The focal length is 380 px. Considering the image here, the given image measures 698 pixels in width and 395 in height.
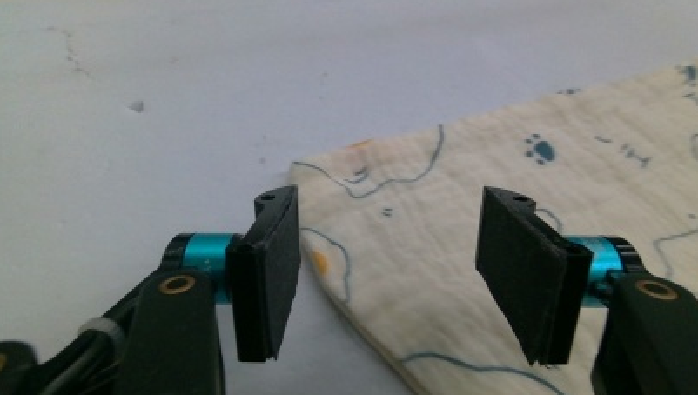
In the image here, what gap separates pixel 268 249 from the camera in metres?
0.07

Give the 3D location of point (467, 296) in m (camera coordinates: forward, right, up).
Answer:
(0.130, 0.041, -0.034)

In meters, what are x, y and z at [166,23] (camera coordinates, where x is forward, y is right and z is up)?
(0.197, -0.095, 0.091)

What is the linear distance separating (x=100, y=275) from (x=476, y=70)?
7.94 inches

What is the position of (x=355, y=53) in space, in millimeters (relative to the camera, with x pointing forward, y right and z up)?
(206, 4, 79)

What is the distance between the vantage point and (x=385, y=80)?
0.638 ft

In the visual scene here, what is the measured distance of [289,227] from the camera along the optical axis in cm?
8.5

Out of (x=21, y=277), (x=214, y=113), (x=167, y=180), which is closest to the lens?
(x=21, y=277)

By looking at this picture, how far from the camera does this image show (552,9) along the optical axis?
0.898ft

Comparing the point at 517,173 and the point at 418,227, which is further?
the point at 517,173

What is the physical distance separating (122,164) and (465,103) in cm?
15.8

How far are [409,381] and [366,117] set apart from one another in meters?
0.11

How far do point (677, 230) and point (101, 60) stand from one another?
270 millimetres

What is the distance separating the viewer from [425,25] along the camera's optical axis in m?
0.23

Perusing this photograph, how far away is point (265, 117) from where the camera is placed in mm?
167

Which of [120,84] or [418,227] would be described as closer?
[418,227]

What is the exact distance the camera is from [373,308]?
123mm

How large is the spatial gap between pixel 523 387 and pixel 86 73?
207 millimetres

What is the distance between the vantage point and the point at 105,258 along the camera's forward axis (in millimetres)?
120

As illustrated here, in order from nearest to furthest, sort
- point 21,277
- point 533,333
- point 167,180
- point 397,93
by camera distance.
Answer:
point 533,333, point 21,277, point 167,180, point 397,93

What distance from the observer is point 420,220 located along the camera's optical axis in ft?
0.48

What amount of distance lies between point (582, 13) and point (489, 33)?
3.90 inches
